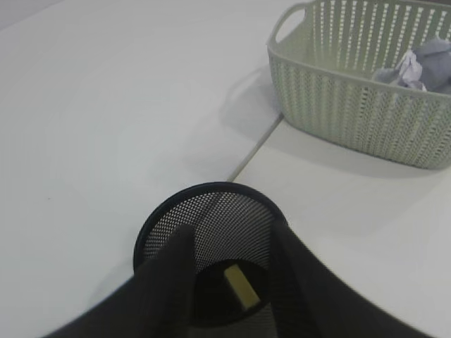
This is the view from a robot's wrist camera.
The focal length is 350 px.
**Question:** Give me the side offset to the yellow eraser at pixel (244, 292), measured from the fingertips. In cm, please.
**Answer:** right by 1.0

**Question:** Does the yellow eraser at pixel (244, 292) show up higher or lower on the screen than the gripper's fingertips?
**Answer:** lower

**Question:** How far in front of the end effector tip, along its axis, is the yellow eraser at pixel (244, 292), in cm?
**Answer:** 9.1

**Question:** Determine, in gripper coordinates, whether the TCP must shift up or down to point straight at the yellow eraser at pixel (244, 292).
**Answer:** down

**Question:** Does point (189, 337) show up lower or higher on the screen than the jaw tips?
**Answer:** lower

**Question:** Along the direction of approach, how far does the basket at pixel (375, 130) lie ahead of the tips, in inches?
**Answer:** 7.8

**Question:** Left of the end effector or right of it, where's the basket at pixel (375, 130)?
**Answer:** right

